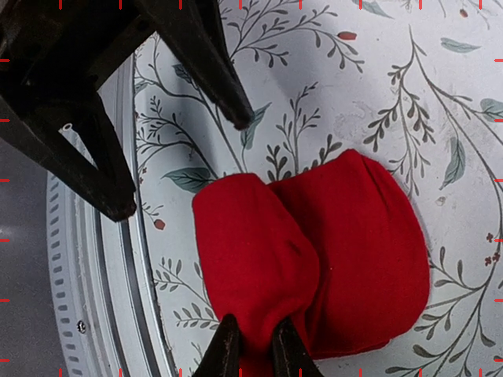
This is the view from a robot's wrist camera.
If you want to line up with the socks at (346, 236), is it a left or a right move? right
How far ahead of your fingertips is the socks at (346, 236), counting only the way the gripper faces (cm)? 2.0 cm from the fingertips.
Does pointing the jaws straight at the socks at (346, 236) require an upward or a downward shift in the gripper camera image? Looks like up.
